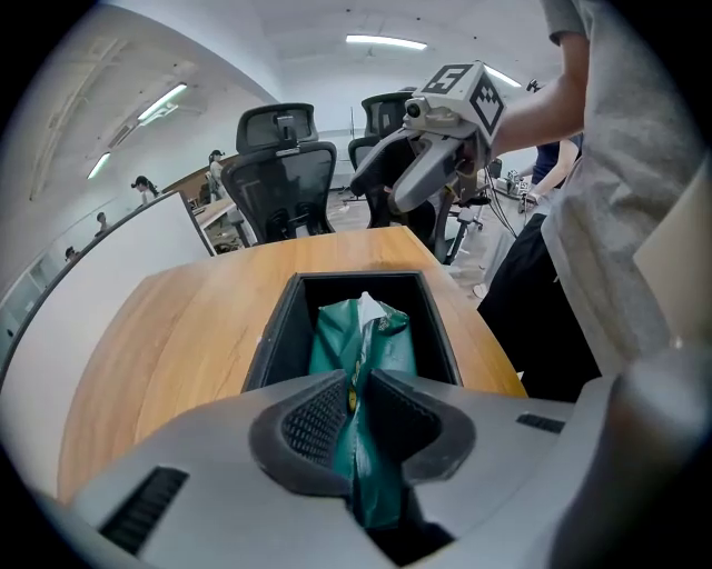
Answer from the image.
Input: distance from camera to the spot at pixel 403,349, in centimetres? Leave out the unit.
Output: 13.1
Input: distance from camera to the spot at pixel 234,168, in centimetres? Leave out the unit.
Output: 46.2
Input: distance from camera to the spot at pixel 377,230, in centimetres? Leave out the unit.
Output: 44.1
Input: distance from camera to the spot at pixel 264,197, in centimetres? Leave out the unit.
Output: 62.5
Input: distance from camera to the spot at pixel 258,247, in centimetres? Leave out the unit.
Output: 43.3
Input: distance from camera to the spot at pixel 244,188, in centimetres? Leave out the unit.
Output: 54.2
